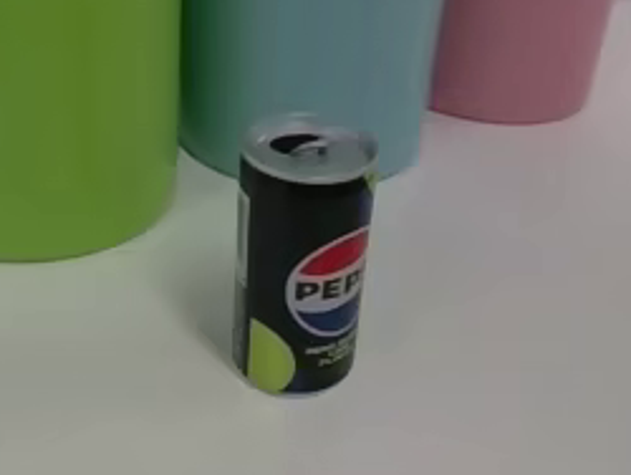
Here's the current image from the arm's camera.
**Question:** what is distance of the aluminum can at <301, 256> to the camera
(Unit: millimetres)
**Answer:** I'd say 370 millimetres.

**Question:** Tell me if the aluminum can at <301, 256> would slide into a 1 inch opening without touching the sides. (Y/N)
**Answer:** N.

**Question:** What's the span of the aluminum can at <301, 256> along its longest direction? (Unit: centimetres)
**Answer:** About 10.8 centimetres, I think.

